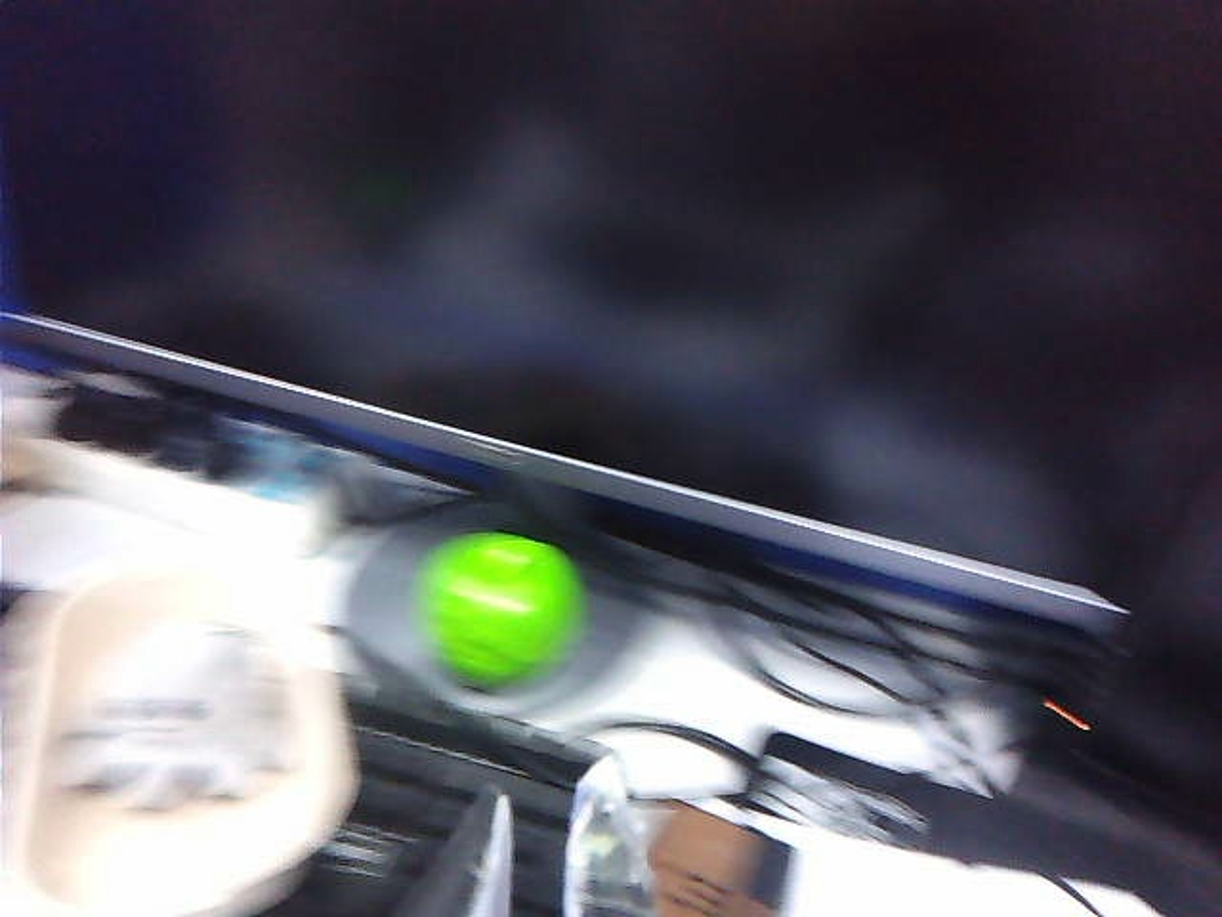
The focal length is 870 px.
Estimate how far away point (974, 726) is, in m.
0.52
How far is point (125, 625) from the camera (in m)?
0.42
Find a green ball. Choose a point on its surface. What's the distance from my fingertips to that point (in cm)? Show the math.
Where the fingertips would meet: pixel (540, 793), depth ≈ 9.6 cm
Green ball: pixel (501, 606), depth ≈ 44.5 cm
Ahead = object depth - fingertip depth = 44.5 - 9.6 = 34.9 cm
Right of the fingertips ≈ -5.3 cm
Down from the fingertips ≈ 4.0 cm
Straight-line distance = √(ahead² + right² + down²) = √(34.9² + (-5.3)² + 4.0²) = 35.5 cm
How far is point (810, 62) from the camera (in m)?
0.34
